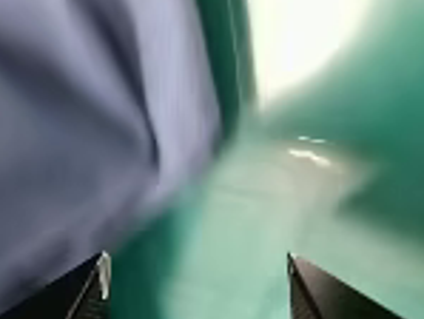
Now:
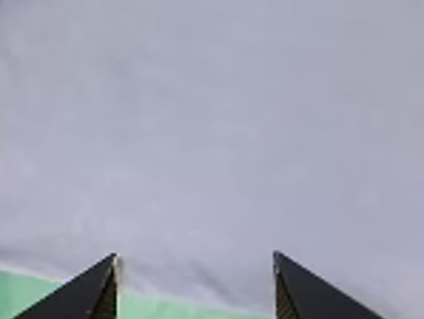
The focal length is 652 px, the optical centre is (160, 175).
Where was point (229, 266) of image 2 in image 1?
out of view
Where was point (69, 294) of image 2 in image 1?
on the gripper
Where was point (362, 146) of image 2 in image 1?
out of view
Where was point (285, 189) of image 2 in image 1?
out of view
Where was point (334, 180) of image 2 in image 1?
out of view
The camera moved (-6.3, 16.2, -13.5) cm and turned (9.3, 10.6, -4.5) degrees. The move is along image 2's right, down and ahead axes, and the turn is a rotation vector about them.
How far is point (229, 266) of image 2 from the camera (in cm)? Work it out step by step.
In image 1: out of view, so can't triangulate
Depth ≈ 38.4 cm
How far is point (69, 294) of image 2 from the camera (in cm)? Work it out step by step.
In image 1: it moves with the camera, so can't triangulate
Depth ≈ 13.8 cm
